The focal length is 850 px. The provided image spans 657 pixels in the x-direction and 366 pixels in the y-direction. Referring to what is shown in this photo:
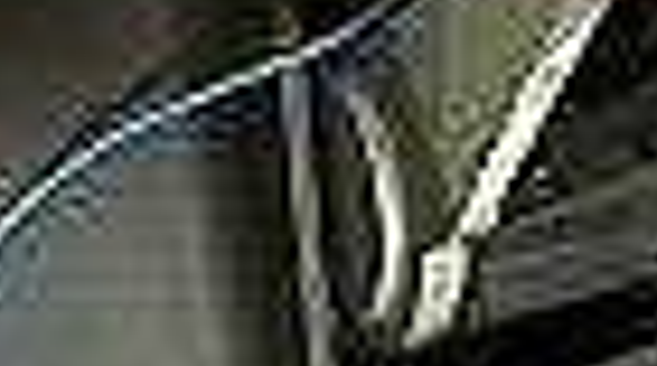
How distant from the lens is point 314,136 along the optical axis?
33.0 centimetres

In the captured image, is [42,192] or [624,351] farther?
[624,351]

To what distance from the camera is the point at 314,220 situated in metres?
0.335

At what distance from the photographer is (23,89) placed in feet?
1.070

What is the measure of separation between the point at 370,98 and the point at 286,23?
4.6 cm

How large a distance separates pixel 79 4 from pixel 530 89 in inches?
7.07

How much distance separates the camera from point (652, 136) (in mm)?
213

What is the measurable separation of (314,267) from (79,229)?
0.094 meters

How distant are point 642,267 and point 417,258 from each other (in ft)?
0.332

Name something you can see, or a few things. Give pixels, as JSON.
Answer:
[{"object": "blue cable", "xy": [126, 126]}]

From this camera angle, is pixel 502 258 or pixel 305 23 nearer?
pixel 502 258

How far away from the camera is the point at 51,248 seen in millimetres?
332

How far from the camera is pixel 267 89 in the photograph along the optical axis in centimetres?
34.4

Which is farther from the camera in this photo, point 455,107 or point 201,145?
point 201,145

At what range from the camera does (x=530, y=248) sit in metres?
0.306

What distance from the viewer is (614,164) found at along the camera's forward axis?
0.771 ft

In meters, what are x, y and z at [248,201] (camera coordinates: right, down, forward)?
(-0.033, 0.008, 0.350)

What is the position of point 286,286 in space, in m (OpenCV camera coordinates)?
(-0.018, 0.043, 0.356)
